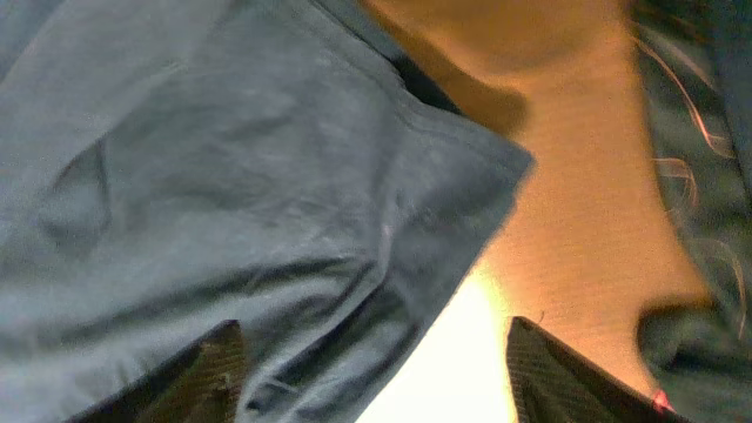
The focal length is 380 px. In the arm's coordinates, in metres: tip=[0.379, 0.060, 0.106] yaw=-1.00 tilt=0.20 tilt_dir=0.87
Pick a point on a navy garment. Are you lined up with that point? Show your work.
Navy garment: pixel (239, 183)
Where the gripper would land: (385, 228)
Error right in the image ≈ -0.078 m
Error up in the image ≈ 0.023 m
Image right, in the arm's axes = (cos(yaw), sin(yaw)) = (cos(-1.00), sin(-1.00)) = (0.540, -0.841)
Image up, in the arm's axes = (-sin(yaw), cos(yaw)) = (0.841, 0.540)
Move = error right × image right + error up × image up = -0.078 × (0.540, -0.841) + 0.023 × (0.841, 0.540) = (-0.023, 0.078) m
Goal = tip + move = (0.379, 0.060) + (-0.023, 0.078) = (0.356, 0.138) m
Length of the move = √((-0.023)² + 0.078²) = 0.081 m
Lined up (within 0.02 m)? 0.081 ≥ 0.02, so no
